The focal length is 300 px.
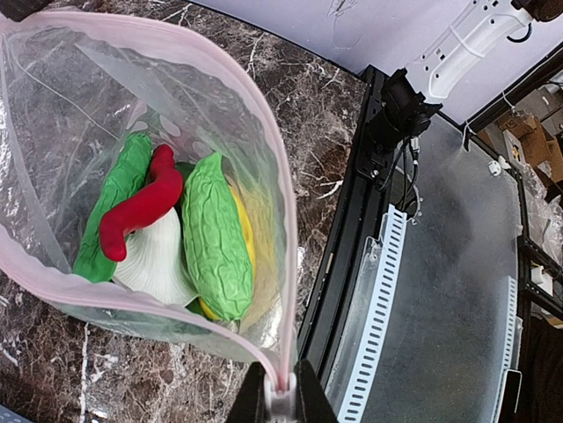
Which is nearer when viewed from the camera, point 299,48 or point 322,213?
point 322,213

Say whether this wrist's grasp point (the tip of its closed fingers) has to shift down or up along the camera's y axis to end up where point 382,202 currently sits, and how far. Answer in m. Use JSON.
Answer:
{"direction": "up", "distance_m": 0.071}

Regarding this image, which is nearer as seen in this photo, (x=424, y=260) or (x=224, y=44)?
(x=424, y=260)

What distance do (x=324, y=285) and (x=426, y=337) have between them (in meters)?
0.195

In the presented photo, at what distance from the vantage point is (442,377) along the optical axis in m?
0.384

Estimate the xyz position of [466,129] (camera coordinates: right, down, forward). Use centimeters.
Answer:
(47.0, -20.4, 61.5)

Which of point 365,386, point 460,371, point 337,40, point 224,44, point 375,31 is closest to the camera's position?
point 365,386

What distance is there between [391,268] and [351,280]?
0.243 feet

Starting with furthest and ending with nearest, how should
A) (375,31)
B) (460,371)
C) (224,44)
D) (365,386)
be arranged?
1. (375,31)
2. (224,44)
3. (460,371)
4. (365,386)

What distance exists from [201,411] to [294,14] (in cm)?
71.4

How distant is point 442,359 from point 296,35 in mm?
701

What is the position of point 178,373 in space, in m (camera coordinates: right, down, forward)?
(-0.107, 0.178, 0.292)

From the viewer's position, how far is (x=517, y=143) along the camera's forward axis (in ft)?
7.981

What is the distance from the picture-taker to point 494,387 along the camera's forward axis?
40.9cm

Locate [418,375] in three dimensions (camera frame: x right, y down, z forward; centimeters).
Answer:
(21.7, 24.5, 37.4)

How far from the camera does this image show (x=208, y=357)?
30.9 centimetres

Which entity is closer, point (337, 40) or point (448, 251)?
point (448, 251)

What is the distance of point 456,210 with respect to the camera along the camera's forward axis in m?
0.522

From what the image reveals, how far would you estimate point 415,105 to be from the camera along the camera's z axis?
1.210 ft

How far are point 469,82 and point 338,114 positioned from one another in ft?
1.115

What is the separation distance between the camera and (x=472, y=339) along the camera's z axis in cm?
42.9

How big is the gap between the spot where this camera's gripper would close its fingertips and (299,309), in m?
0.277

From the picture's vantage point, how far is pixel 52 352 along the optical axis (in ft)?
0.823

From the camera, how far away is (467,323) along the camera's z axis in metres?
0.436

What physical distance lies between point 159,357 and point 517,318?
0.698 meters

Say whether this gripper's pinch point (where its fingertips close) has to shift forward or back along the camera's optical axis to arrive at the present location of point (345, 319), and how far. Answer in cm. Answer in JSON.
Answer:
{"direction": "forward", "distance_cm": 28.1}

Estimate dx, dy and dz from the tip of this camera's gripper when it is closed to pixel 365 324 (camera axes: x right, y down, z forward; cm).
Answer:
(12.1, 9.8, 28.6)
